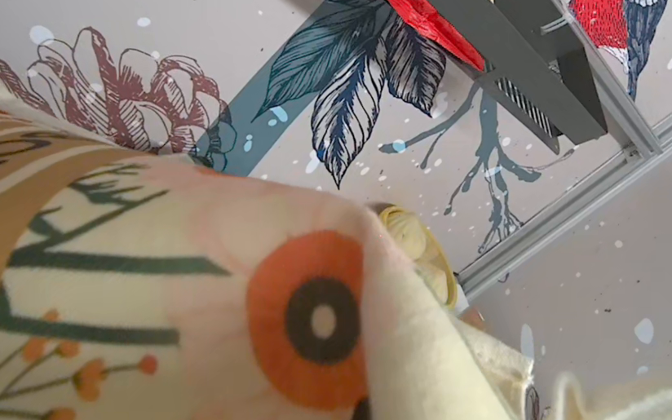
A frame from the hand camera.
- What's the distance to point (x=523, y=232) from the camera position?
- 104.8 cm.
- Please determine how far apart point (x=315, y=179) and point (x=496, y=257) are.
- 48.2 cm.
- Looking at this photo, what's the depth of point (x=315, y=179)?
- 76.1 cm.
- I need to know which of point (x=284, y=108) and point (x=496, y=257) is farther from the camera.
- Point (x=496, y=257).
